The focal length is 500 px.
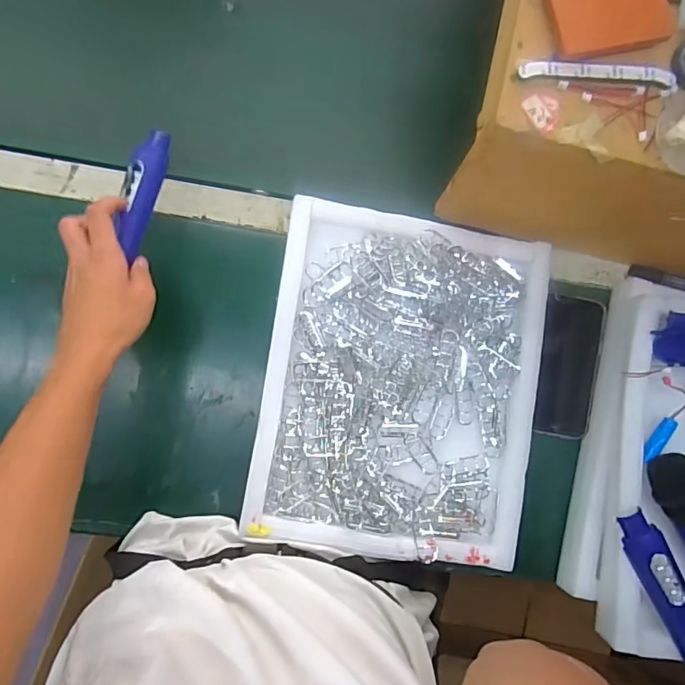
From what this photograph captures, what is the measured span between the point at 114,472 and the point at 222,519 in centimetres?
12.5

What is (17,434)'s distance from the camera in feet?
1.226

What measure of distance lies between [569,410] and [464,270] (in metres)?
0.242

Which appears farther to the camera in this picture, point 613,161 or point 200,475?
point 200,475

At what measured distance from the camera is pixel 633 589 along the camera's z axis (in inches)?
18.30

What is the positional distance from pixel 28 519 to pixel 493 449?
0.419 metres

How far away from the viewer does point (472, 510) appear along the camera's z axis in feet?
1.717

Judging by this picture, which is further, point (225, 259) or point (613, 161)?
point (225, 259)

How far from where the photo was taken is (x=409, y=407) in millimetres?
533

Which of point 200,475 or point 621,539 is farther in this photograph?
point 200,475

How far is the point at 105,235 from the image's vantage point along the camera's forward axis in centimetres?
45.2

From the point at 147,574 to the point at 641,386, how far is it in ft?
1.599

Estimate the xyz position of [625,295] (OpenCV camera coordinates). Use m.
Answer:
(0.318, -0.053, 0.552)

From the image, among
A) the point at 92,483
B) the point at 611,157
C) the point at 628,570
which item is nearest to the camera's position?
the point at 611,157

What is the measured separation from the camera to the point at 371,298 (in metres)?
0.535

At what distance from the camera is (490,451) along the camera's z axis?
53.3cm

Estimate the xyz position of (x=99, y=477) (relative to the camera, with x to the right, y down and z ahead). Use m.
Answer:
(-0.253, 0.141, 0.533)

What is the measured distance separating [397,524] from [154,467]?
264 millimetres

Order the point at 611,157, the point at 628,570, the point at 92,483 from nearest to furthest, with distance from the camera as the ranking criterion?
1. the point at 611,157
2. the point at 628,570
3. the point at 92,483

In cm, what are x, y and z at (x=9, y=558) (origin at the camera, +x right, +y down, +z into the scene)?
(-21.4, 14.0, 32.9)

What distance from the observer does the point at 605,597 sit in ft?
1.614

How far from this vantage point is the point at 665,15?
1.239 feet

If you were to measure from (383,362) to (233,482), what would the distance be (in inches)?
8.13
